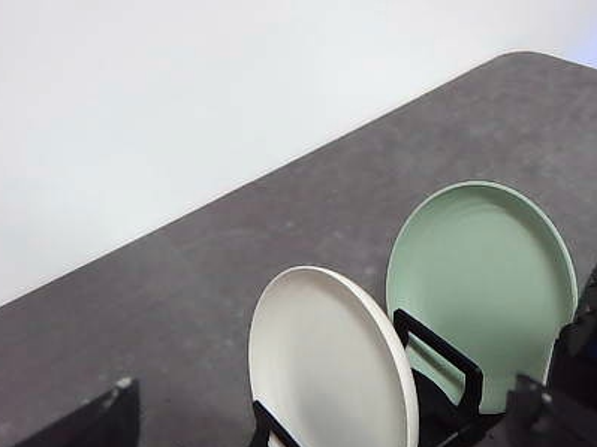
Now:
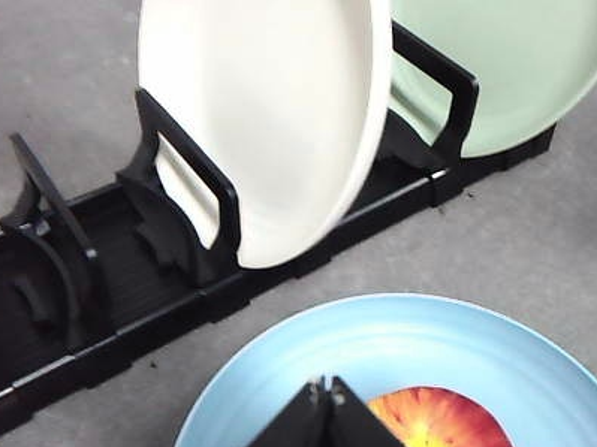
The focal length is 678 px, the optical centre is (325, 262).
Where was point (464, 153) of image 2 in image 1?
[481, 411]
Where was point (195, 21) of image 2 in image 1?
[286, 347]
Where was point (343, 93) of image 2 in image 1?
[390, 412]
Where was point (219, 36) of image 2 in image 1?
[303, 358]
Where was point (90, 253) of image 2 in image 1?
out of view
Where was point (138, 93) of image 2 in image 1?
[253, 401]
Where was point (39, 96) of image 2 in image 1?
[174, 382]
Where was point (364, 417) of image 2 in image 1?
on the gripper
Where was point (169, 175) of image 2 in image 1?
out of view
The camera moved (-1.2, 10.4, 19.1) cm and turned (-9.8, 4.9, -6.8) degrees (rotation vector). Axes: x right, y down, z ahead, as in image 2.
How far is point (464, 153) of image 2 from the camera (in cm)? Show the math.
In image 1: (481, 411)
Lens distortion: small
Without the rotation = (481, 411) rotated by (9.8, -4.9, 6.8) degrees = (407, 305)
Parallax in y = 305 - 153 = 152 px
Pixels from centre = 305 - 262 = 43 px
Depth = (focal length * move down - pixels from centre * move ahead) / parallax = (678 * 10.4 - 43 * 19.1) / 152 = (7051.2 - 821.3) / 152 = 6229.9 / 152 = 41.0 cm
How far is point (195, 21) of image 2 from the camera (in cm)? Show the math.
In image 1: (286, 347)
Lens distortion: small
Without the rotation = (286, 347) rotated by (9.8, -4.9, 6.8) degrees = (225, 222)
Parallax in y = 222 - 21 = 201 px
Pixels from centre = 222 - 262 = -40 px
Depth = (focal length * move down - pixels from centre * move ahead) / parallax = (678 * 10.4 - (-40) * 19.1) / 201 = (7051.2 - (-764)) / 201 = 7815.2 / 201 = 38.9 cm
